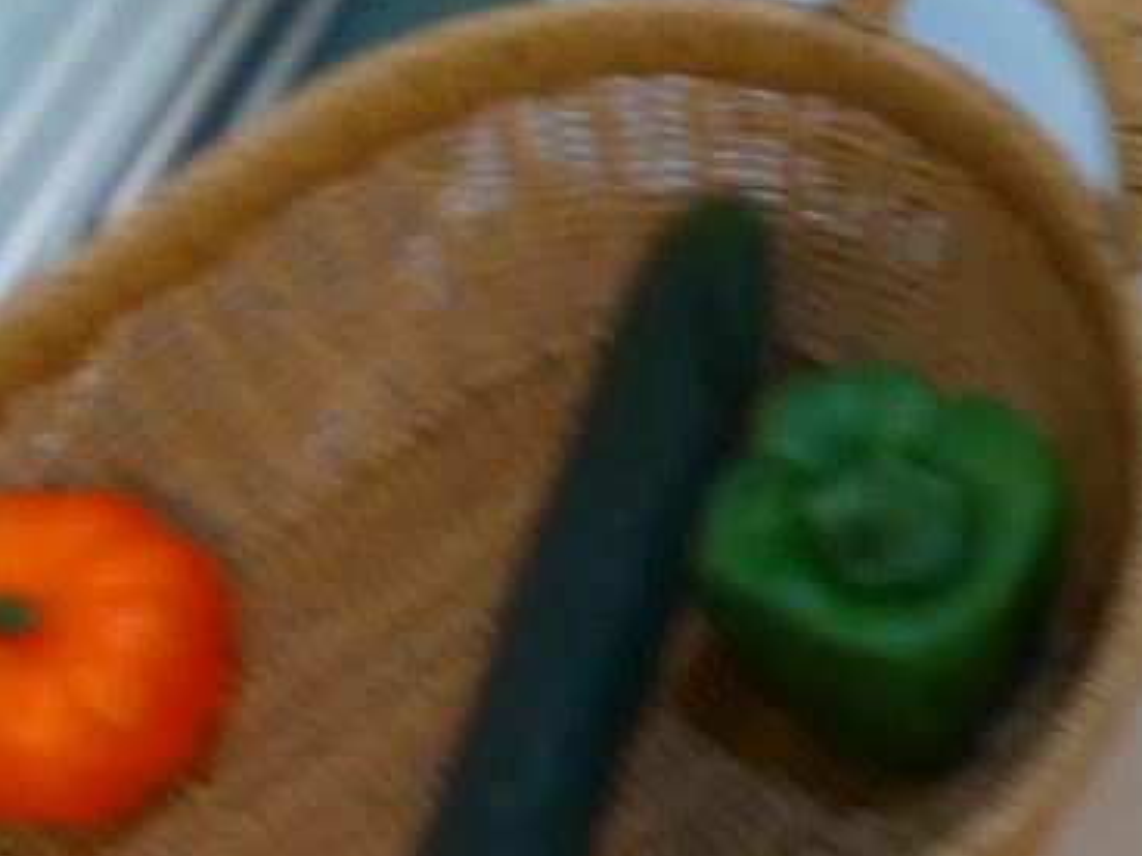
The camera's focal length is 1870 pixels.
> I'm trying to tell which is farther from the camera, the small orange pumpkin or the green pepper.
The small orange pumpkin.
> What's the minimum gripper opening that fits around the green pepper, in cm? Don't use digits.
Seven centimetres.
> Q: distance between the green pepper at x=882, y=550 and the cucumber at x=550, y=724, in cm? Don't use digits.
Eight centimetres.
